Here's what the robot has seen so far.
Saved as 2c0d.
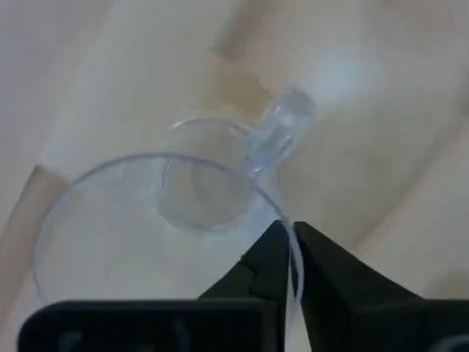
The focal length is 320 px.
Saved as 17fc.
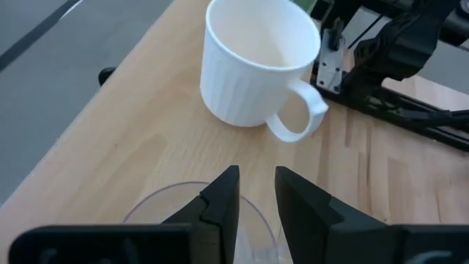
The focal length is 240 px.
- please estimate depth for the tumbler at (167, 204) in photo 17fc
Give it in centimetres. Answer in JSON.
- {"result_cm": 18.8}
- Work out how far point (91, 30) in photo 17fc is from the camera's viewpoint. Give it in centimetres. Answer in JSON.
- {"result_cm": 147.2}
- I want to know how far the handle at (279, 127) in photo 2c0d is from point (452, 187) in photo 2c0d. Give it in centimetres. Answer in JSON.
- {"result_cm": 10.8}
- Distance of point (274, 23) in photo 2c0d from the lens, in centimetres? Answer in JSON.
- {"result_cm": 15.4}
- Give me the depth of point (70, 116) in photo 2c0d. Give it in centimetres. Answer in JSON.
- {"result_cm": 17.4}
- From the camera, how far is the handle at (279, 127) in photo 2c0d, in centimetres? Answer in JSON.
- {"result_cm": 16.9}
